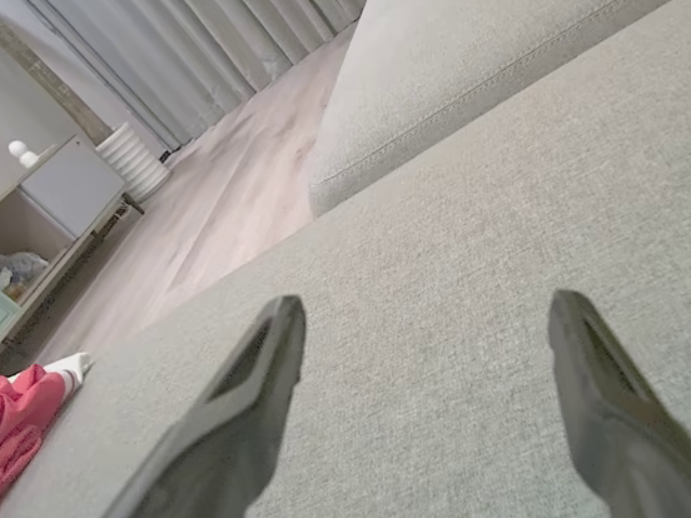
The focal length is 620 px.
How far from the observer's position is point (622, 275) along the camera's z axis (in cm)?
21.3

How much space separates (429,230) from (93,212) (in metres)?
2.89

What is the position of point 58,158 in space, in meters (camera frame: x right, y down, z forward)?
(-1.288, -0.456, 2.943)

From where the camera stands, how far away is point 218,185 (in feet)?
8.69

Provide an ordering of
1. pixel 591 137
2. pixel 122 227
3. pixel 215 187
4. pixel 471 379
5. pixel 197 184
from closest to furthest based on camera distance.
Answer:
1. pixel 471 379
2. pixel 591 137
3. pixel 215 187
4. pixel 197 184
5. pixel 122 227

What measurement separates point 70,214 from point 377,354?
2.86 meters

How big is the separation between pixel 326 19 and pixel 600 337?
3.86 m

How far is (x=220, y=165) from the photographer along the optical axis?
9.600ft

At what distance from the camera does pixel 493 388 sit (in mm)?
217

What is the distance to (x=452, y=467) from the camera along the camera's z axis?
0.676ft

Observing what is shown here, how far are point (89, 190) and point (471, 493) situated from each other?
3086 mm

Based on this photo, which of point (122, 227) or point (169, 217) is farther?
point (122, 227)

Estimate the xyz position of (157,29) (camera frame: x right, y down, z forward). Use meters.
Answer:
(-1.115, -1.374, 3.833)

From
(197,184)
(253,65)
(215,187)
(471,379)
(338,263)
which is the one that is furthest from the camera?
(253,65)

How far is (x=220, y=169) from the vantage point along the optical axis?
111.92 inches

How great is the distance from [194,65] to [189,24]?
0.800 ft

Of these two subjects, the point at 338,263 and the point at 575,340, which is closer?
the point at 575,340

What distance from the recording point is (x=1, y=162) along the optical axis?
313.3 cm

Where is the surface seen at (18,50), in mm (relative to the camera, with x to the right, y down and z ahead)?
(-1633, -1048, 3278)

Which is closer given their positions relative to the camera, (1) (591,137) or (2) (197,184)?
(1) (591,137)

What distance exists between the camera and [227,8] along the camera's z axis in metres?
3.71

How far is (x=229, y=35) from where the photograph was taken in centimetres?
379.2

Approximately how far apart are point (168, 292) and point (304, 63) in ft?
6.78
